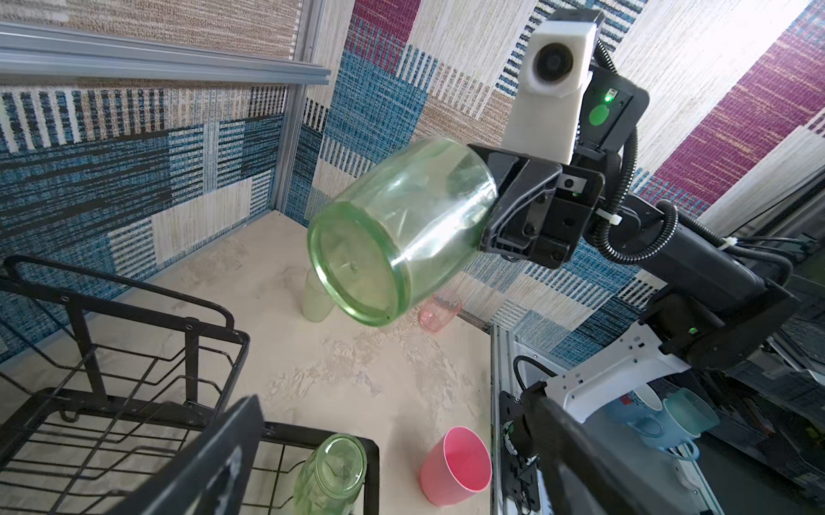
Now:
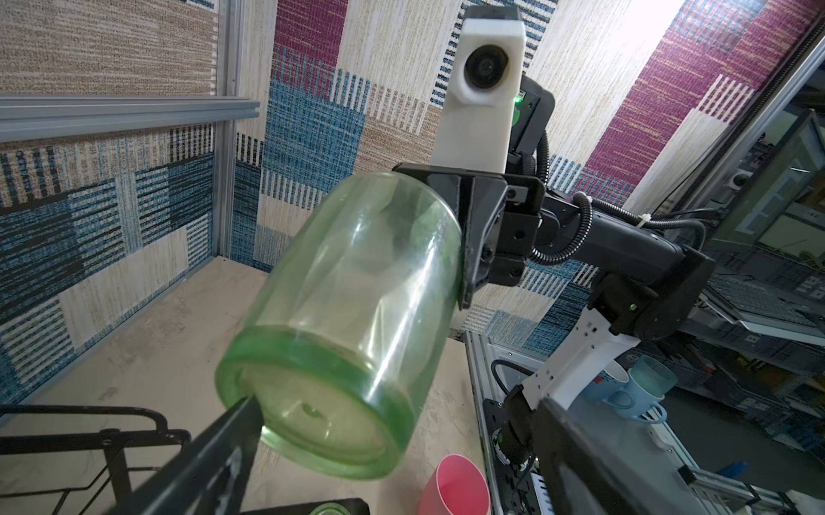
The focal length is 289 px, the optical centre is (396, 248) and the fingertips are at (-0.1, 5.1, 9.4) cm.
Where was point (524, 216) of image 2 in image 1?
[577, 205]
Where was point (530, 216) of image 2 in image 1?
[584, 206]
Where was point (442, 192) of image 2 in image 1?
[494, 161]
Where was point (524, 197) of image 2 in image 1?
[581, 188]
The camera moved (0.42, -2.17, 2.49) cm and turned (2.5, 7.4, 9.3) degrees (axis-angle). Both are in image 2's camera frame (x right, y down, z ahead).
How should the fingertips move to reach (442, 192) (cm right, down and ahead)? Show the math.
Same point in image 1: (494, 161)
Lens distortion: small
Corrected for the turn = (494, 161) rotated by (-2.5, -7.4, -9.3) degrees = (440, 166)
Shift in y = 166 - 192 = -26 px
Pixels from centre = 166 - 248 = -82 px
Depth = (focal length * move down - pixels from centre * move ahead) / shift = (289 * (-2.17) - (-82) * 2.49) / (-26) = (-627.13 - (-204.18)) / (-26) = -422.95 / (-26) = 16.3 cm
Right of the camera ~ 2.6 cm
Down from the camera ~ -3.0 cm
From the fingertips = (right, down, depth) - fingertips = (2.6, -3.0, 16.3) - (-0.1, 5.1, 9.4) = (2.7, -8.1, 6.9) cm
If I closed now, would that point be between the fingertips? no
